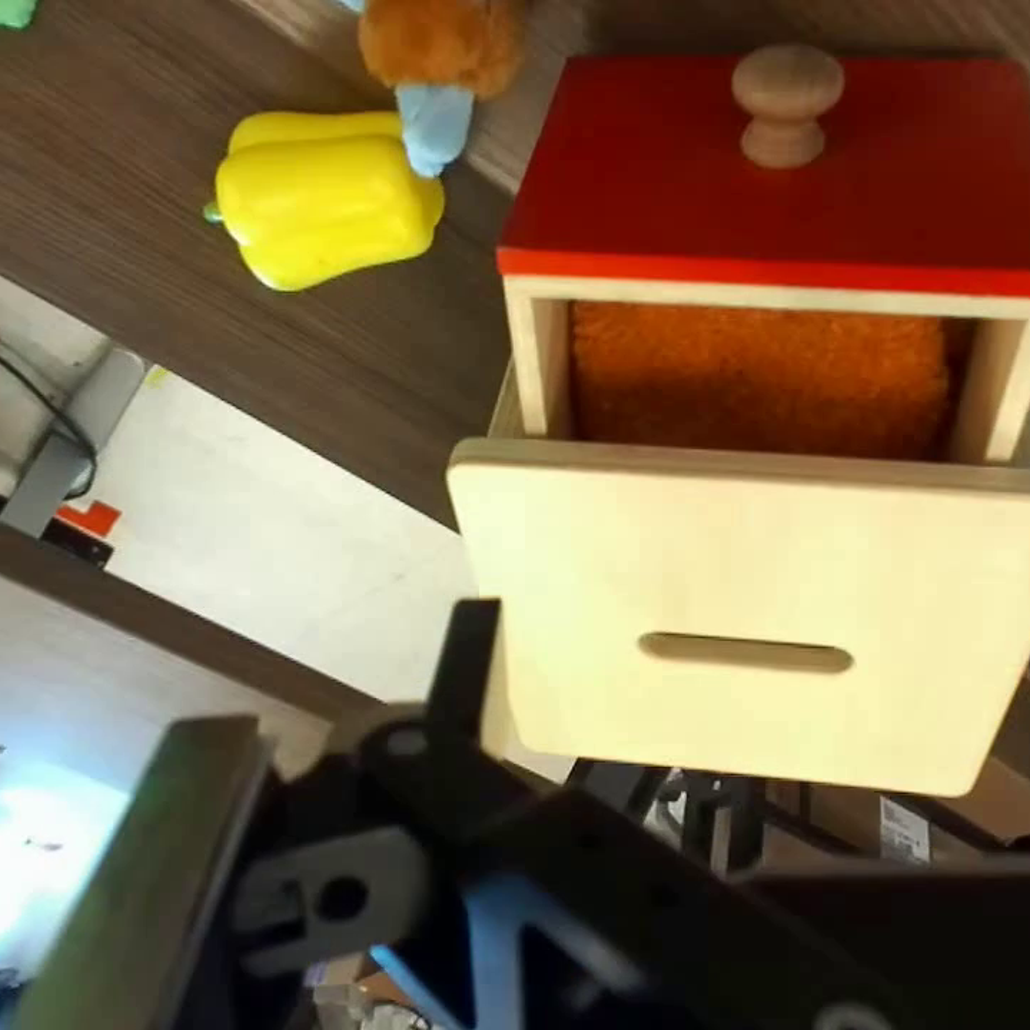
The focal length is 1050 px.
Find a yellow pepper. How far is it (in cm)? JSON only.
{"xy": [326, 209], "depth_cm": 29.1}
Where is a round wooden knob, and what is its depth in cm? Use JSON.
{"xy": [791, 76], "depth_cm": 23.8}
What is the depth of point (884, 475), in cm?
23.6
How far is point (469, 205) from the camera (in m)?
0.33
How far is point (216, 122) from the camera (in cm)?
32.2
